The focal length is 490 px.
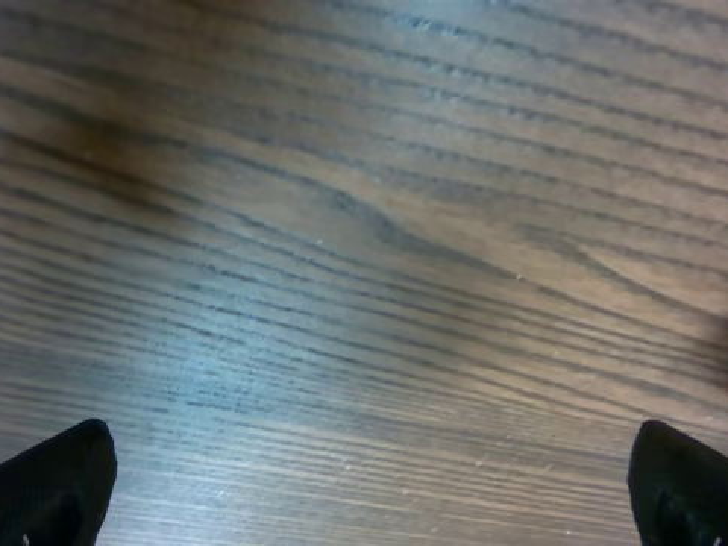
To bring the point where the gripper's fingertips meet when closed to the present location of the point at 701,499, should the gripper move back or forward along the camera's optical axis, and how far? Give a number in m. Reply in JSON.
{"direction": "back", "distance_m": 0.023}

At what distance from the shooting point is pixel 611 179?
0.430ft

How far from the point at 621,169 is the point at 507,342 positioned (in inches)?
2.31

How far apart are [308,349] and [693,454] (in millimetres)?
95

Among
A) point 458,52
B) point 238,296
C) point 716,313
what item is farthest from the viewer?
point 716,313

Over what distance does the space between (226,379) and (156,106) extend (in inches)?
3.04

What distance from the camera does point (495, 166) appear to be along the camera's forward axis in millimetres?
125

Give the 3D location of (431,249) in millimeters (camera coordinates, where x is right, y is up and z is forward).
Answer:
(18, 6, 134)

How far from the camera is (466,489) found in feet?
0.60

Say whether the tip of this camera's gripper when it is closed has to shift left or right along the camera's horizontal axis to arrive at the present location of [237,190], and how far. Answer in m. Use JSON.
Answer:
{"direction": "left", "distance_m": 0.029}

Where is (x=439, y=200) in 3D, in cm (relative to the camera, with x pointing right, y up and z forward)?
(1.9, 1.9, 12.8)

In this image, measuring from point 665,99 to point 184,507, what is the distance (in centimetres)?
19.0

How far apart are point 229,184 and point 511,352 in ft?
0.32

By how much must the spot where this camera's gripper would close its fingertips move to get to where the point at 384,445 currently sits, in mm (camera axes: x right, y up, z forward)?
(8, -24, 70)

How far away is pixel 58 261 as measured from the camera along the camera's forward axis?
121 millimetres

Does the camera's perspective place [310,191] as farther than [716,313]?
No

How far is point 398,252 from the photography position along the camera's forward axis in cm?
13.3

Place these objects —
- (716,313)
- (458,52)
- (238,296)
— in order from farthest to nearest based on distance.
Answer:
1. (716,313)
2. (238,296)
3. (458,52)

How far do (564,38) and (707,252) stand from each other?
3.20 inches

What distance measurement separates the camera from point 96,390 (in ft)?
0.46

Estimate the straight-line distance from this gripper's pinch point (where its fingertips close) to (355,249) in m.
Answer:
0.05

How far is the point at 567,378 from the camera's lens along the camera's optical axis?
16.3cm

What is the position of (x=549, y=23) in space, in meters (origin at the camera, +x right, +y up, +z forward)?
(0.042, 0.057, 0.111)

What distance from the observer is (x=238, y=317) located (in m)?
0.14

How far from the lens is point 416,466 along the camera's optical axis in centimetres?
17.2

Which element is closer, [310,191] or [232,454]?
[310,191]
